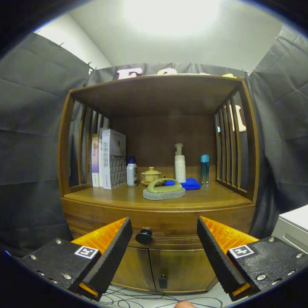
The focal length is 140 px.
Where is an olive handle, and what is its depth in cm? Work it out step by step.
Position in the image: (164, 187)
Edges: (147, 186), (181, 184)
Size in pixels = √((181 - 147)² + (186 - 184)²) = 34 px
Physical size ≈ 10.3 cm
Depth = focal length · physical size / size in pixels = 140 · 10.3 / 34 = 42.4 cm
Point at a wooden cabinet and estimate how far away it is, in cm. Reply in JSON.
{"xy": [160, 261], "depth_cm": 29.0}
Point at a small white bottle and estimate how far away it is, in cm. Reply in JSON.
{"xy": [131, 172], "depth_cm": 53.2}
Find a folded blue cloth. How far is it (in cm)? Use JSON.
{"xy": [189, 183], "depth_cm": 49.3}
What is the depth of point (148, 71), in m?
1.178
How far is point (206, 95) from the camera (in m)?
0.416
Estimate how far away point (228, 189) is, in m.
0.450
